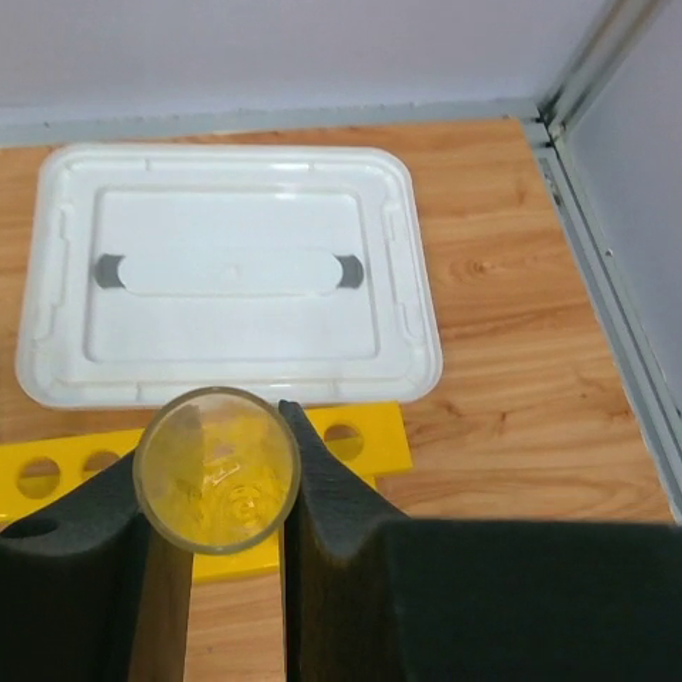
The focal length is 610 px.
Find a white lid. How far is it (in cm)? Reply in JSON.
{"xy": [226, 266], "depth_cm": 46.6}
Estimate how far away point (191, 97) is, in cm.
52.7
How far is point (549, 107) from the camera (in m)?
0.584
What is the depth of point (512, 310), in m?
0.475
